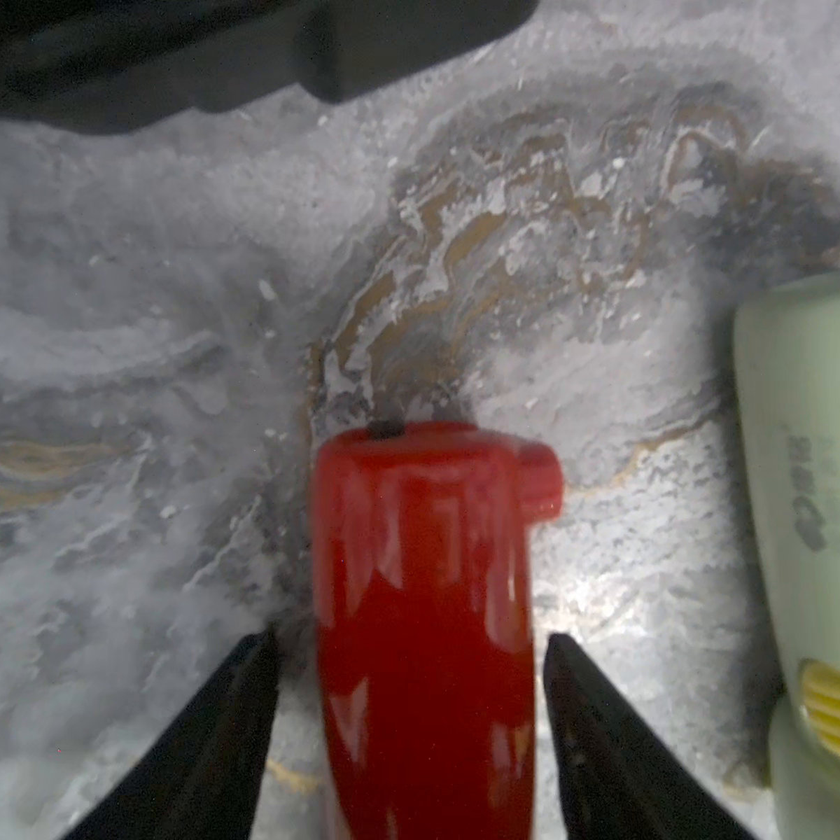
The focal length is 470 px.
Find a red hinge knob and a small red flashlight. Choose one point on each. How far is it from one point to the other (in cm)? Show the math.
Red hinge knob: at (536, 488), depth ≈ 7.3 cm
Small red flashlight: at (424, 582), depth ≈ 6.7 cm
Difference across the image ≈ 2.1 cm
Depth difference = 7.3 − 6.7 = 0.6 cm
Distance = √(difference across the image² + depth difference²) = √(2.1² + 0.6²) = 2.2 cm
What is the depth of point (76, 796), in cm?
9.9
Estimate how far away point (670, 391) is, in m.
0.102
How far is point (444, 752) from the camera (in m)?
0.070
